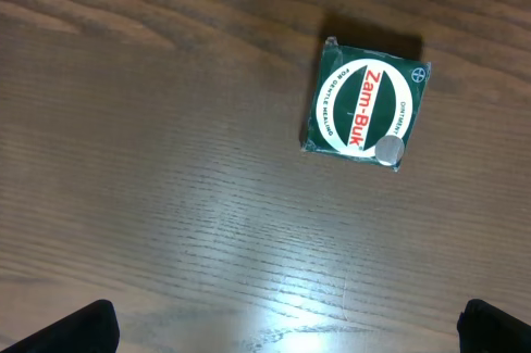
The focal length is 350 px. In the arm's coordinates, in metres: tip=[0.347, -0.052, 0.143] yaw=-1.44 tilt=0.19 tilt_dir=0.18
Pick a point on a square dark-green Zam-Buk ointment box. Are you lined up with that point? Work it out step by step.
Square dark-green Zam-Buk ointment box: at (372, 83)
Where the gripper would land: (286, 188)
Gap right in the picture ≈ 0.047 m
Gap up in the picture ≈ 0.067 m
Picture right, in the arm's axes = (cos(yaw), sin(yaw)) = (cos(-1.44), sin(-1.44)) = (0.130, -0.991)
Picture up, in the arm's axes = (-sin(yaw), cos(yaw)) = (0.991, 0.130)
Move = gap right × picture right + gap up × picture up = 0.047 × (0.130, -0.991) + 0.067 × (0.991, 0.130) = (0.073, -0.038) m
New position = tip + move = (0.347, -0.052) + (0.073, -0.038) = (0.420, -0.090) m
Distance to move = √(0.073² + (-0.038)²) = 0.082 m
Lined up (within 0.02 m)? 0.082 ≥ 0.02, so no
